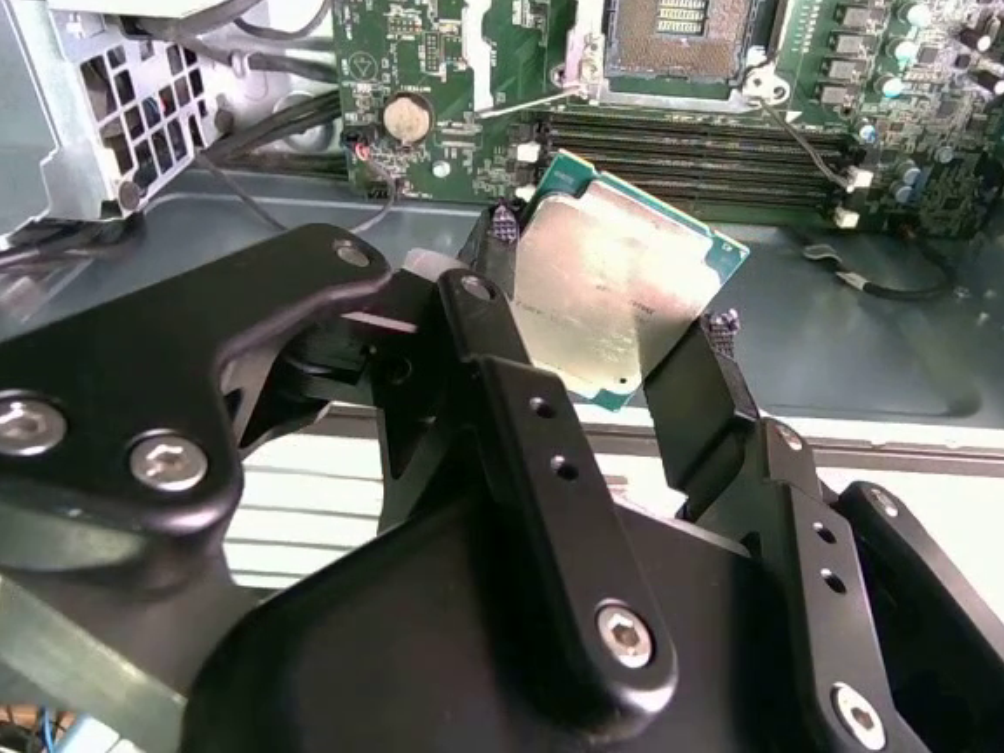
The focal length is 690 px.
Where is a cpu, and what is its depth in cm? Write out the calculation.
Location: (603, 309)
Opposite edges: (517, 240), (682, 332)
Apparent size = √((682 − 517)² + (332 − 240)²) = 189 px
Real size ≈ 4.2 cm
Depth = focal length × real size ÷ apparent size = 690 × 4.2 ÷ 189 = 15.3 cm
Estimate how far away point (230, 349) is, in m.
0.079
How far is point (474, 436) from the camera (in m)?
0.089
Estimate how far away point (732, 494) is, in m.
0.115
